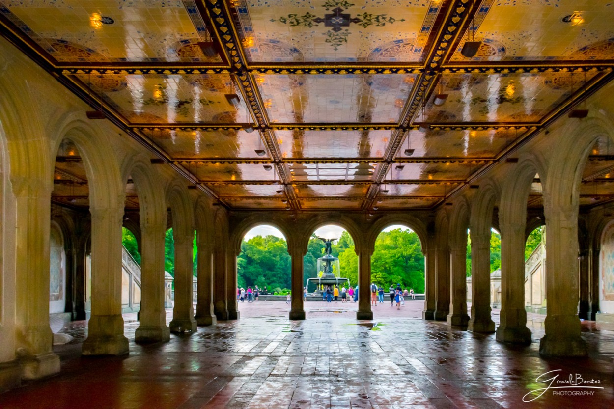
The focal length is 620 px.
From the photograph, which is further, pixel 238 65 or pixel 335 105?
pixel 335 105

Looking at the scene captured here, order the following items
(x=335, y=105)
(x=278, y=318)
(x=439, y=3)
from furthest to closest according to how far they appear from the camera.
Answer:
(x=278, y=318) → (x=335, y=105) → (x=439, y=3)

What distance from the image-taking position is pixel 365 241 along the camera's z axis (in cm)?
2930

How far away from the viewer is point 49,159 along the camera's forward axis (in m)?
11.0

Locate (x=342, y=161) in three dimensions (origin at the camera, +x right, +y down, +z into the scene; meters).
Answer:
(1.02, -1.24, 17.89)

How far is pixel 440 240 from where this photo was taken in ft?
92.5

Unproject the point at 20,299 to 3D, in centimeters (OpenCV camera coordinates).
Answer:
(-479, 158, 1041)

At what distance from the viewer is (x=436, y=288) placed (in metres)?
28.0

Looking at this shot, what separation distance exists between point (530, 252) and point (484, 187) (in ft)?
121

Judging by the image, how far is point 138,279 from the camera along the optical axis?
3306 cm

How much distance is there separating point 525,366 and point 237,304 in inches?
730

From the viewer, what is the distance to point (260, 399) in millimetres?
8852

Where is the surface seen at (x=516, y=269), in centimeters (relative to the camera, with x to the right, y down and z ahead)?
(592, 185, 1764)

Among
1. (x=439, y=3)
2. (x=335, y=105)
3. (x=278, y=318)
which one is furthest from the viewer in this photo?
(x=278, y=318)

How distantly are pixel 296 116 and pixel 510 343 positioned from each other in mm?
8651

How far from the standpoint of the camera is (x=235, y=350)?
1518cm

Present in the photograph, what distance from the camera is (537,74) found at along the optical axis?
36.3 feet

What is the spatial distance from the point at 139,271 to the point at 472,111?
24.2 metres

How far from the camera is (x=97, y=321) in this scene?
14.1 metres

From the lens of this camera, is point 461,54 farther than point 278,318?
No

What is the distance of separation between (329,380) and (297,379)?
549mm

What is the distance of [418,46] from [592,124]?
16.1ft

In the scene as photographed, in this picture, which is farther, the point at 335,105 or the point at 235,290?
the point at 235,290
